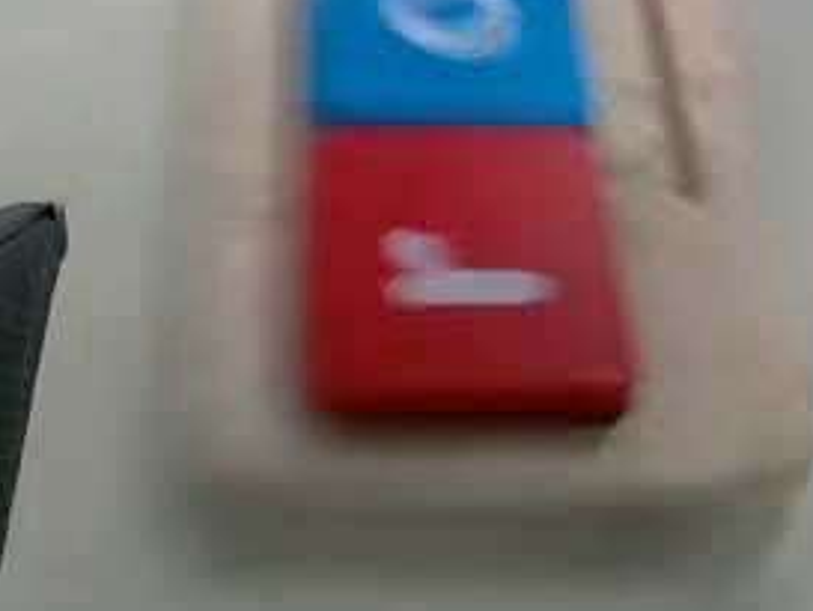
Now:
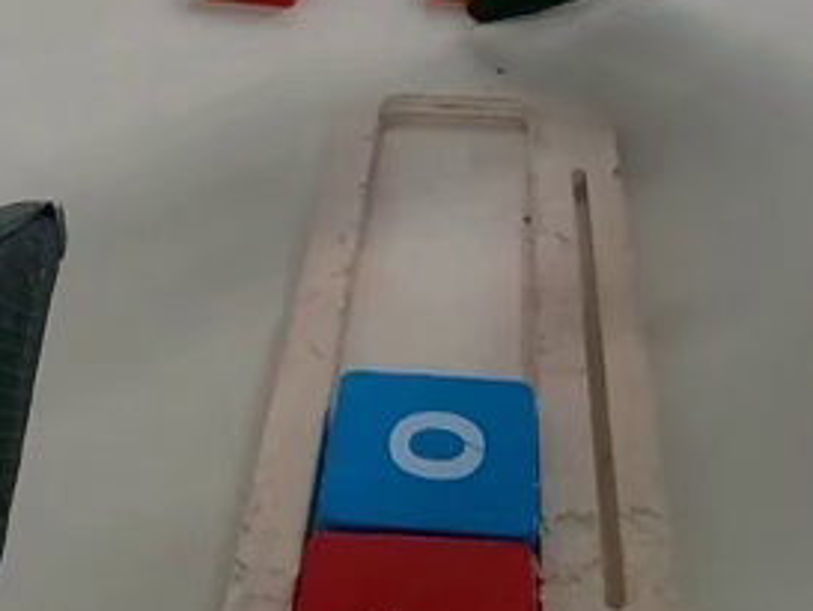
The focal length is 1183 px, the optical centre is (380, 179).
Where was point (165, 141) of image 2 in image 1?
out of view
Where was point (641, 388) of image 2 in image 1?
out of view
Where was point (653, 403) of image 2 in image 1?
out of view
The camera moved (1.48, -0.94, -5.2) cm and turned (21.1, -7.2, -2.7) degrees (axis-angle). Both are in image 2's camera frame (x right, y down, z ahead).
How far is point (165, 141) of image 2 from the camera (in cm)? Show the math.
In image 1: out of view, so can't triangulate
Depth by eye ≈ 26.7 cm
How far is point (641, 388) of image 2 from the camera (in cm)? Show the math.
In image 1: out of view, so can't triangulate
Depth by eye ≈ 19.5 cm
